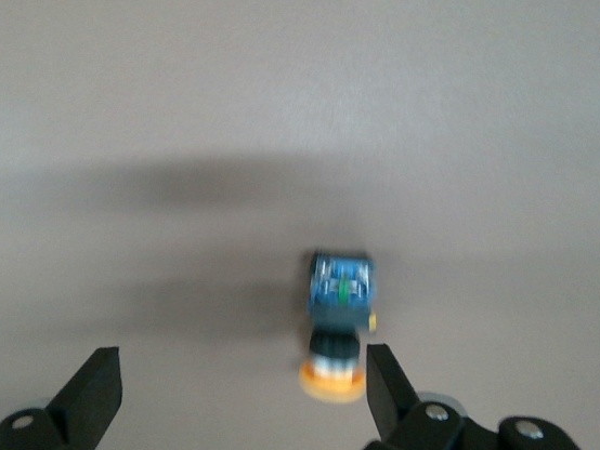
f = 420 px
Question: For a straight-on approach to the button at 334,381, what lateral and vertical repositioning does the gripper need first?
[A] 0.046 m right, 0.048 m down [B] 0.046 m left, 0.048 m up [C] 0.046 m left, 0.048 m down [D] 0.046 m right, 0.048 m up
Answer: A

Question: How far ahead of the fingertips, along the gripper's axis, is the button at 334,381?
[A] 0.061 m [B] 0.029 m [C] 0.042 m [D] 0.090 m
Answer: A

